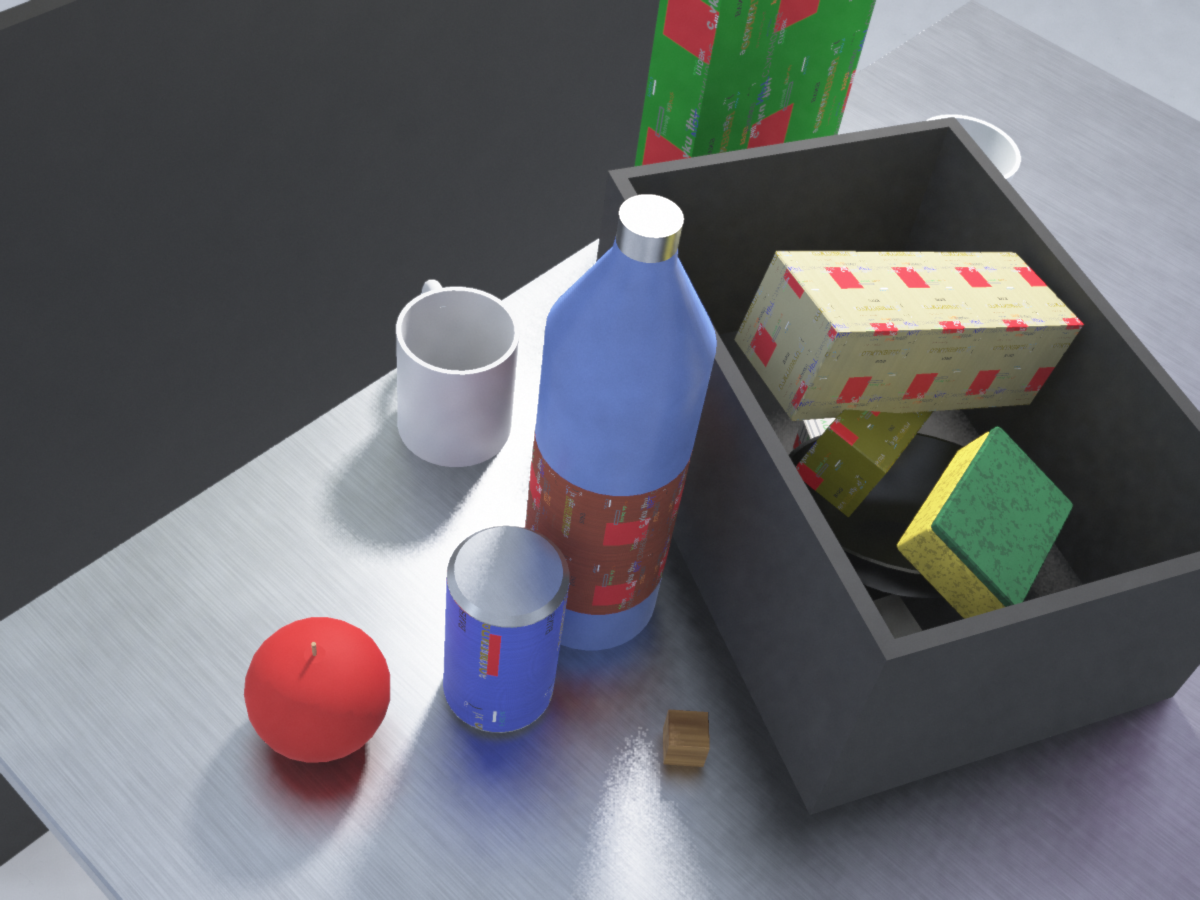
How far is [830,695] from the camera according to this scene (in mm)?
734

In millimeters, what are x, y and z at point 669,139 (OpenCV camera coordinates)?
(52, -232, 1028)

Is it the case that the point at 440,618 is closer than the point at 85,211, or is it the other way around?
the point at 440,618

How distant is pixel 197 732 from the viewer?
788 millimetres

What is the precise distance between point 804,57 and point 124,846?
724 millimetres

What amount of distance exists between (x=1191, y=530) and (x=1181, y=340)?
33.0 centimetres

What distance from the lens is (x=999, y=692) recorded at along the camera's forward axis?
0.754m

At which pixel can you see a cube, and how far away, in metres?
(686, 738), 0.791 metres

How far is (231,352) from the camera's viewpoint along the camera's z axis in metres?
1.411

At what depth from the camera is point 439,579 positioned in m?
0.872

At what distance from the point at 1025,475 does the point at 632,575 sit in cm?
23.0

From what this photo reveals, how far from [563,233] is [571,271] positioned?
72.0cm

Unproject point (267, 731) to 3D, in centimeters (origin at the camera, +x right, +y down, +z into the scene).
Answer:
(-18.0, 15.2, 74.3)

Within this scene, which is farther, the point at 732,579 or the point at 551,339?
the point at 732,579

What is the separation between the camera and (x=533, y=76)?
1524 mm

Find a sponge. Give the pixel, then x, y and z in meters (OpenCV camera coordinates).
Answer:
(986, 526), at (0.208, 0.041, 0.742)

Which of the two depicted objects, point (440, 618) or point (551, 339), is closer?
point (551, 339)

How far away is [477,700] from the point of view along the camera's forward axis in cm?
77.9

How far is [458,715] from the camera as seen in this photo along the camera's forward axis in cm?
80.5
